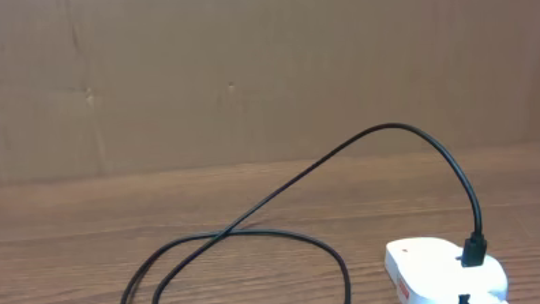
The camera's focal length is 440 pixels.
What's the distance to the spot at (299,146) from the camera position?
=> The distance from the camera to the spot at (299,146) is 64.1 cm.
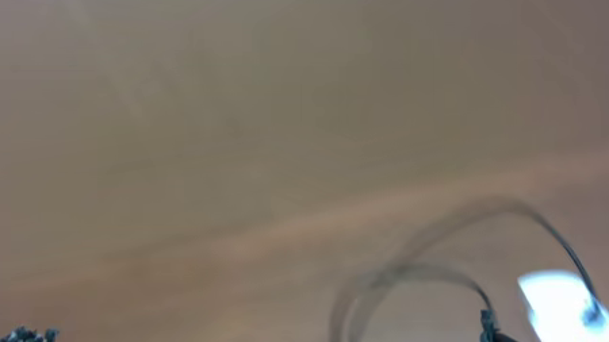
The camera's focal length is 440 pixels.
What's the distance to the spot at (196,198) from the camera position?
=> The distance from the camera to the spot at (196,198) is 78.1 cm.
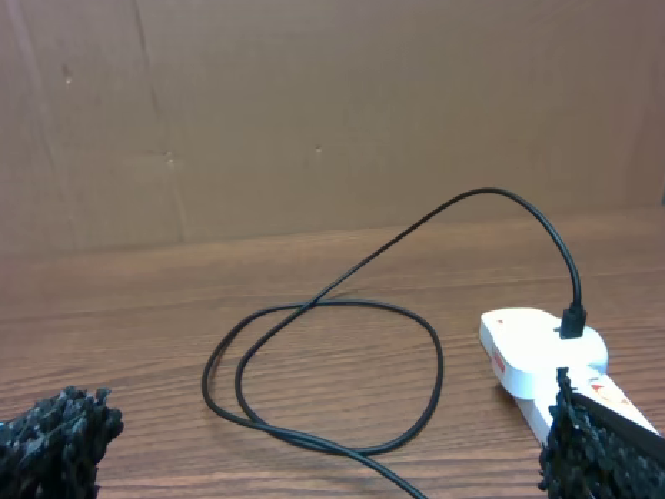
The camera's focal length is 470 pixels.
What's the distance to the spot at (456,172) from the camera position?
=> The distance from the camera to the spot at (456,172) is 61.6 cm.
